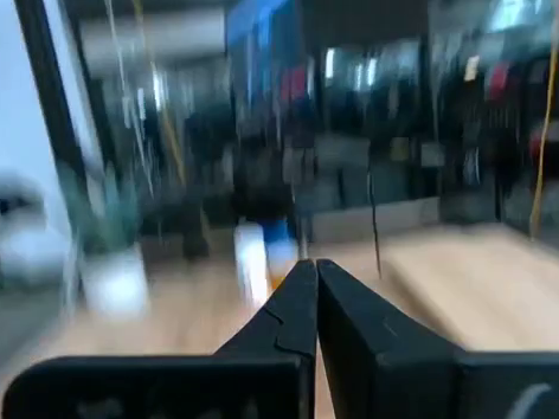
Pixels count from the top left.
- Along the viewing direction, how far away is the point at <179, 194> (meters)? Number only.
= 1.17
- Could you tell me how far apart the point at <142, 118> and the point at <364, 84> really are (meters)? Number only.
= 1.78
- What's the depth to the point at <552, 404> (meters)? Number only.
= 0.04
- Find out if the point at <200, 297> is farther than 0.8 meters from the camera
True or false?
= false
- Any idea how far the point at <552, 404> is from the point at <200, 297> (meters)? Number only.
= 0.63
